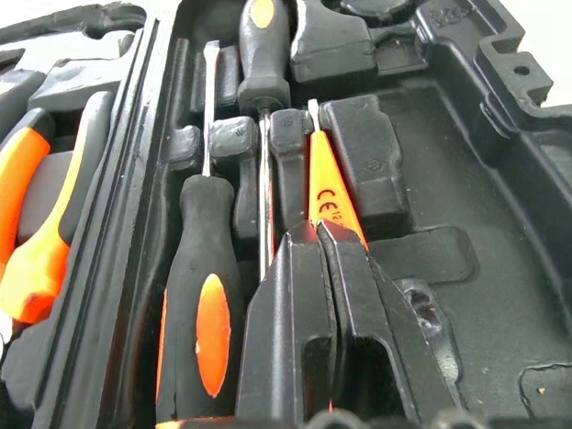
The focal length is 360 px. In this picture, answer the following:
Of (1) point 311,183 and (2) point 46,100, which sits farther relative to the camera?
(2) point 46,100

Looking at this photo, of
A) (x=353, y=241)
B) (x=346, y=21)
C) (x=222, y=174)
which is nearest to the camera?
(x=353, y=241)

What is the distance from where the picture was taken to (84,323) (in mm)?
100

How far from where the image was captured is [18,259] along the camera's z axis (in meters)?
0.116

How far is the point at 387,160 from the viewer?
0.116m

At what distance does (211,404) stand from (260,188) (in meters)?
0.066

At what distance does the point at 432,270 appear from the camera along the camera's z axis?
0.365ft

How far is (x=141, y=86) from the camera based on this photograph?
0.511 ft

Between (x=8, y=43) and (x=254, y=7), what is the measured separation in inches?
5.89

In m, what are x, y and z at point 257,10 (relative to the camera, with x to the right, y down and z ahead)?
(-0.014, -0.099, 0.174)

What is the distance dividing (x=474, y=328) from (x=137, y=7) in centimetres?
22.5

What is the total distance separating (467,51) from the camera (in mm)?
135

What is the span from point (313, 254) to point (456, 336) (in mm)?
55

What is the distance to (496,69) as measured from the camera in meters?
0.121

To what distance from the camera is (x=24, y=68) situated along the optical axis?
0.190 meters

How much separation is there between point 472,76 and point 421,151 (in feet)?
0.103

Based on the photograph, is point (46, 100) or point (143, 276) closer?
point (143, 276)

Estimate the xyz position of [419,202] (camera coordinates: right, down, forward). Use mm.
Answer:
(46, -4, 125)

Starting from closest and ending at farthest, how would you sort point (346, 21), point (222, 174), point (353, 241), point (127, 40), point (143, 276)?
point (353, 241) → point (143, 276) → point (222, 174) → point (346, 21) → point (127, 40)

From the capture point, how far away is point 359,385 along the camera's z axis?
0.202ft

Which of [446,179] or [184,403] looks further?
[446,179]

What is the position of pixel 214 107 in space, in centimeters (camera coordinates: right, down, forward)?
(-3.0, -4.5, 15.3)

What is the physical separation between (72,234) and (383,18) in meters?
0.162
